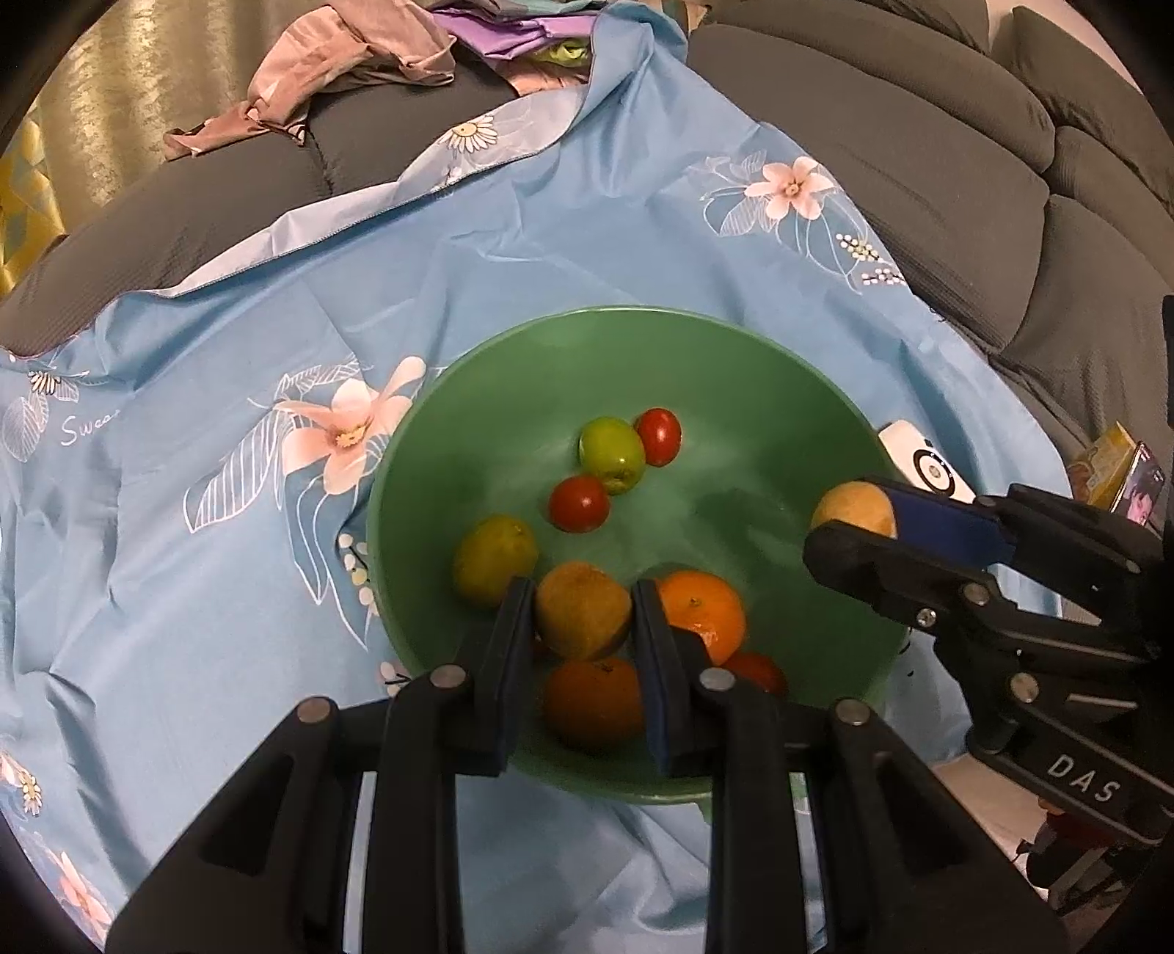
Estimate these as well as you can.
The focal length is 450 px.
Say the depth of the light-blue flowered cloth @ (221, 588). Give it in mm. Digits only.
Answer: 188
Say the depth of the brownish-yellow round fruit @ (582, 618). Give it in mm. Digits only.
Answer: 103
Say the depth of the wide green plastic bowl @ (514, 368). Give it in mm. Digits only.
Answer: 202
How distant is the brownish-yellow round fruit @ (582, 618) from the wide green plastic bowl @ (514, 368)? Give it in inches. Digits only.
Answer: 5.3
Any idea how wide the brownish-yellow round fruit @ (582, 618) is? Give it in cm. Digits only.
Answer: 2.3
